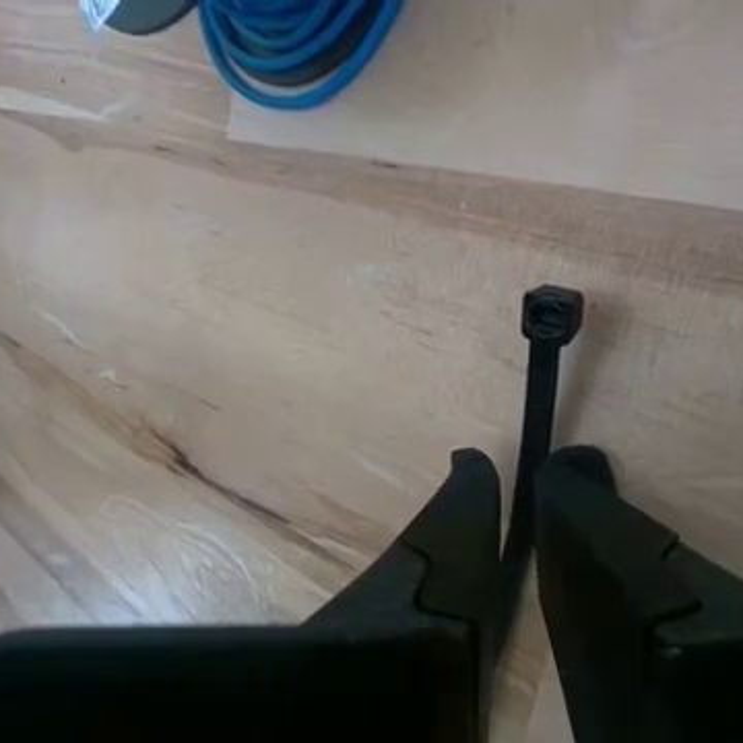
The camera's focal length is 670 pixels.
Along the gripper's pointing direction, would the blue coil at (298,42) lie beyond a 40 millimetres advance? Nope.
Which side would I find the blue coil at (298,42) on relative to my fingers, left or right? I'm going with left.
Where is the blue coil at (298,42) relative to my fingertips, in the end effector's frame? It's 37 millimetres left, 68 millimetres up and 26 millimetres forward in the gripper's frame.
